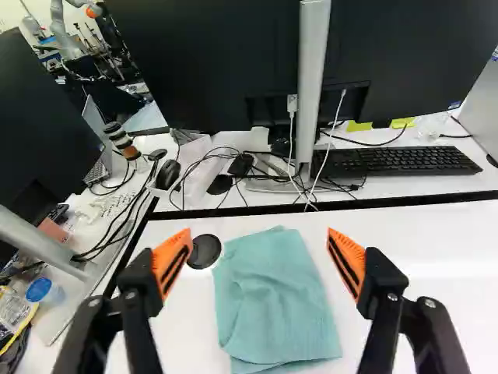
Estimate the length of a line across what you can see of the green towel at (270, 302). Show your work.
Real size: about 19.8 cm
Opposite edges: (217, 318), (322, 287)
Size in the image = sqrt((322 - 217)^2 + (318 - 287)^2) = 109 px
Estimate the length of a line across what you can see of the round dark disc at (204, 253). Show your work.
Real size: about 7.9 cm
Opposite edges: (200, 268), (210, 235)
Size in the image = sqrt((210 - 200)^2 + (268 - 235)^2) = 34 px
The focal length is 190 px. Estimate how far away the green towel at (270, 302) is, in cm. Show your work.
Depth = focal length * real size / size in the image = 190 * 19.8 / 109 = 34.5 cm
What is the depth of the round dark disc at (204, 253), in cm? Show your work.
Depth = focal length * real size / size in the image = 190 * 7.9 / 34 = 44.1 cm
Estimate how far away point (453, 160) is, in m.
0.493
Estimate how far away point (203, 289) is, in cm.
37.6
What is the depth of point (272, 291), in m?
0.338
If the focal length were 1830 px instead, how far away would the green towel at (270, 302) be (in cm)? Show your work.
Depth = focal length * real size / size in the image = 1830 * 19.8 / 109 = 332.4 cm
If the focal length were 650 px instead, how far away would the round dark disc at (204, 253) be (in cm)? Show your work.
Depth = focal length * real size / size in the image = 650 * 7.9 / 34 = 151.0 cm
